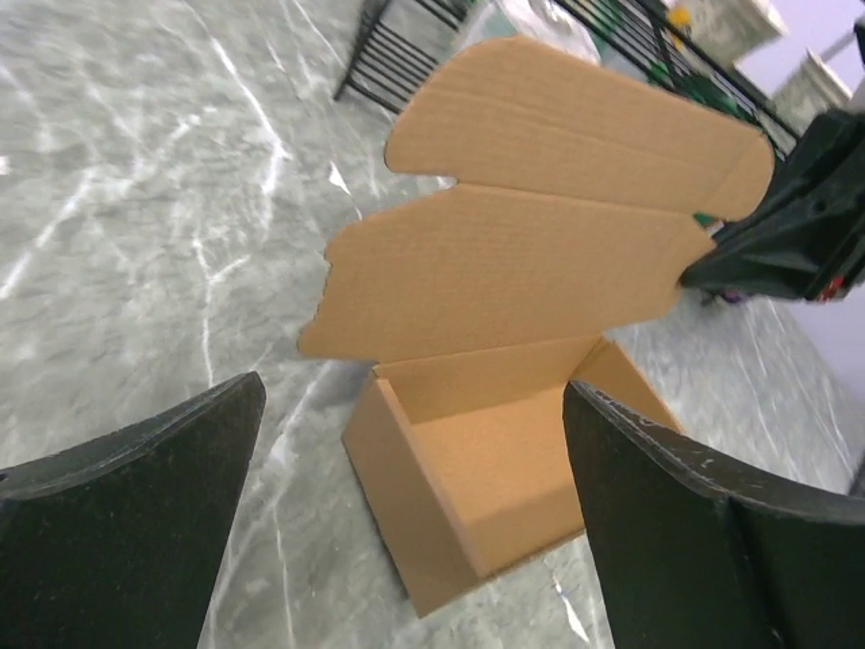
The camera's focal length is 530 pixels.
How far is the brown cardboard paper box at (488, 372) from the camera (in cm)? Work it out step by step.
Real size ≈ 21.8 cm
Edges: (407, 586), (605, 71)
Size in the image = √((605 − 407)² + (586 − 71)²) = 552 px
Depth = focal length × real size ÷ size in the image = 530 × 21.8 ÷ 552 = 20.9 cm
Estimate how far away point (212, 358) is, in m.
0.246
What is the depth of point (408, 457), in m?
0.217
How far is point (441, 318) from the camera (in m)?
0.226
